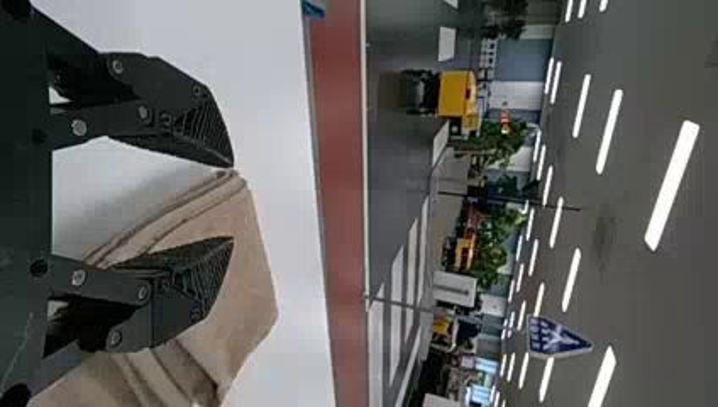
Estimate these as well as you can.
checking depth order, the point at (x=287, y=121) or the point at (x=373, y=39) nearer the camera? the point at (x=287, y=121)
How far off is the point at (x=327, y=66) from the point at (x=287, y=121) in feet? 6.8 ft
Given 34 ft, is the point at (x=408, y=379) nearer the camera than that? yes
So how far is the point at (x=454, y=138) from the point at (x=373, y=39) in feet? 20.2 ft
